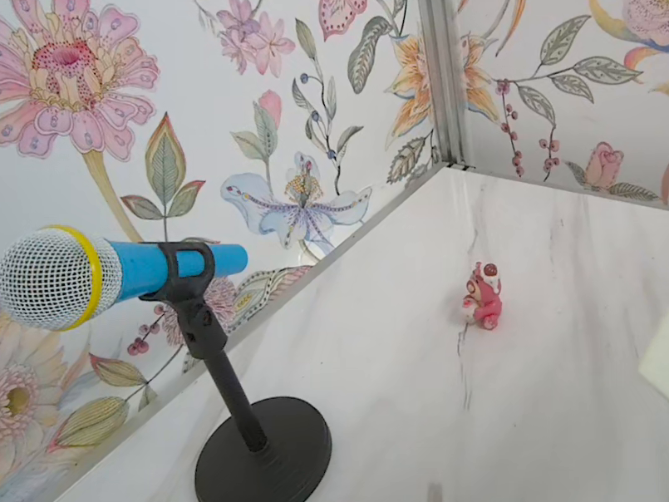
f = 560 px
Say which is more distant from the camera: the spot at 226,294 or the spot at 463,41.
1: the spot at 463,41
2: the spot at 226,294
1
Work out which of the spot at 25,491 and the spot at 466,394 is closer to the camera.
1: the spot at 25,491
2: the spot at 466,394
2
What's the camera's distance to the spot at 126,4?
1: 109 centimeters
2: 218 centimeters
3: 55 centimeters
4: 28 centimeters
3
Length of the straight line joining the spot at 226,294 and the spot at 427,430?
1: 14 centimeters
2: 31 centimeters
2
